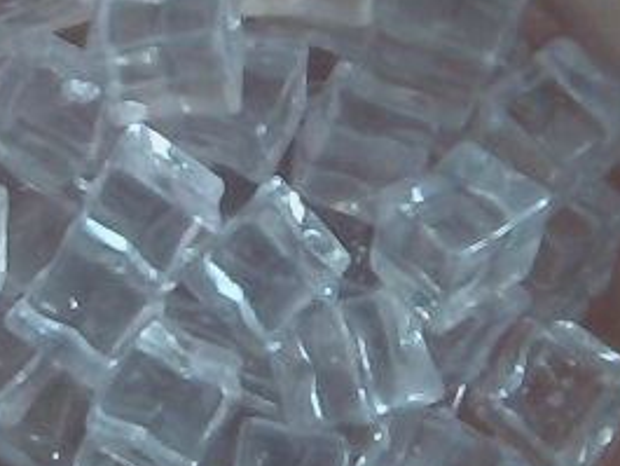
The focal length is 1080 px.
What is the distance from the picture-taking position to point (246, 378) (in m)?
0.21

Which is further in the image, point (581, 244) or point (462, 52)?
point (581, 244)

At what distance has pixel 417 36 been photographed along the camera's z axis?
0.19m

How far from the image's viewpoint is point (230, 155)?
20.3 cm

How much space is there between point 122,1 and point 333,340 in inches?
2.93

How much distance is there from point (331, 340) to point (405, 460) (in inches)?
1.08

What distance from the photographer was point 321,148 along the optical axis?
20.5cm

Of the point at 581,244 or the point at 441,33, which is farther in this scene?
the point at 581,244

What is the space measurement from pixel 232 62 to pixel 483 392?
0.08 meters

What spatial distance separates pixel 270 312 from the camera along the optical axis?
208mm

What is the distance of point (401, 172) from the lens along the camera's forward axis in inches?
7.88

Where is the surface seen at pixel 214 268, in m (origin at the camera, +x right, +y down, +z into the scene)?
(-0.018, 0.007, 0.206)

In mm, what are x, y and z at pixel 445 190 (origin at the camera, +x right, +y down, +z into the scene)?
(24, -8, 197)

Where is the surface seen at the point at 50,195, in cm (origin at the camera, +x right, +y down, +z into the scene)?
(-4.9, -0.7, 20.2)

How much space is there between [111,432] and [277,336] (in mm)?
38

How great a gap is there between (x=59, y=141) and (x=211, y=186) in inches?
1.18

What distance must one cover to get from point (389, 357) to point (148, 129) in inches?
2.46

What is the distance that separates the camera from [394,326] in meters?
0.21

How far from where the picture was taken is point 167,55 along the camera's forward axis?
0.617ft

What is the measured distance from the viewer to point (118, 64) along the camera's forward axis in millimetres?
190
